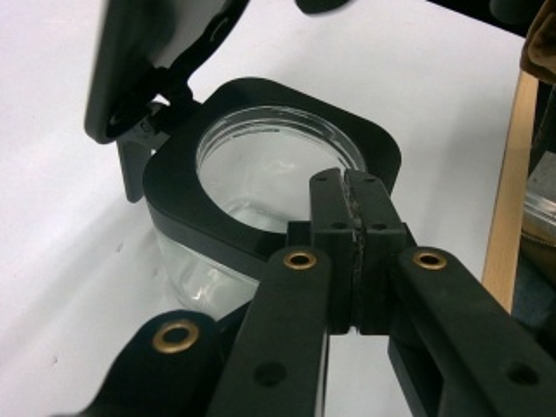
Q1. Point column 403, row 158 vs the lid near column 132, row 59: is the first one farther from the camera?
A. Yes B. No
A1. A

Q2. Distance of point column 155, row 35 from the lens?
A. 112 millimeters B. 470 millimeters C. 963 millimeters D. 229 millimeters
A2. A

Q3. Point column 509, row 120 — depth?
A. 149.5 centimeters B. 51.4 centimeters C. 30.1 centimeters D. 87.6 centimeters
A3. C

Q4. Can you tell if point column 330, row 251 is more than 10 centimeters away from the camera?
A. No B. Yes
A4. A

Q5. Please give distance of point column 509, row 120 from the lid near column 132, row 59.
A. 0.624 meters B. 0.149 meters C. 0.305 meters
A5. C

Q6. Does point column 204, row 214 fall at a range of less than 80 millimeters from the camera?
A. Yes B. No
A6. B

